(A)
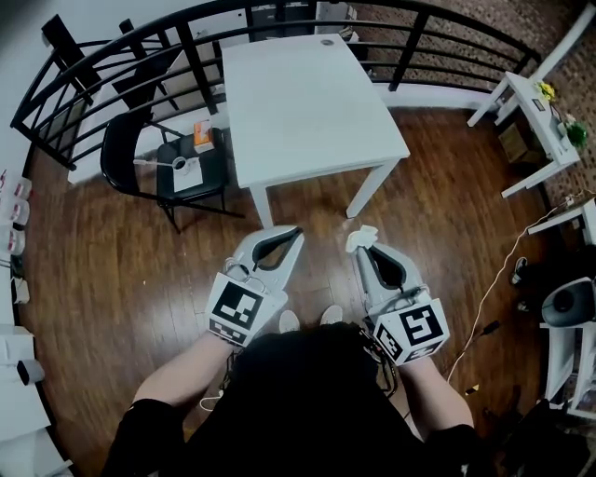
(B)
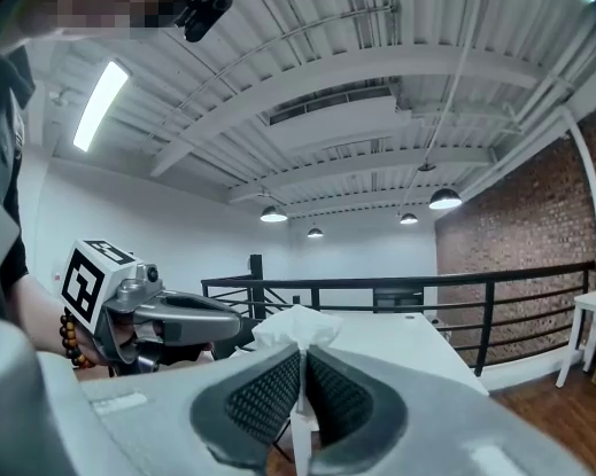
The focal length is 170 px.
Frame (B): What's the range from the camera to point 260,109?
1.58 metres

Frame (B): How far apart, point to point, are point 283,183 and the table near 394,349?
3.27 metres

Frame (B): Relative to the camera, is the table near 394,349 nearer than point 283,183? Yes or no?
yes

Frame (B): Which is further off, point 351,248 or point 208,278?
point 351,248

